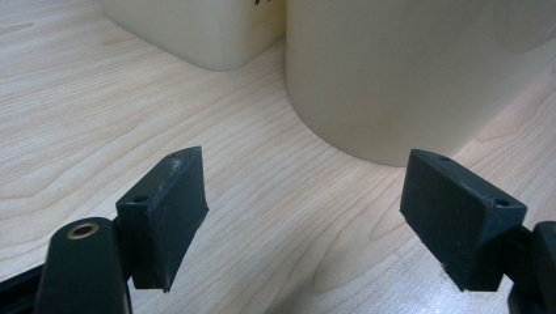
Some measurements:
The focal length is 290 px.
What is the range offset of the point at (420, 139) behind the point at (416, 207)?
about 54 millimetres
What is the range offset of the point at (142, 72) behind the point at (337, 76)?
about 58 millimetres
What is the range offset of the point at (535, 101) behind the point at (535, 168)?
about 35 millimetres
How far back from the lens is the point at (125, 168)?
about 153 millimetres
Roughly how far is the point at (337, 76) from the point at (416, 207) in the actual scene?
about 75 millimetres
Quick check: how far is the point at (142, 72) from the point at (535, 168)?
about 261 millimetres
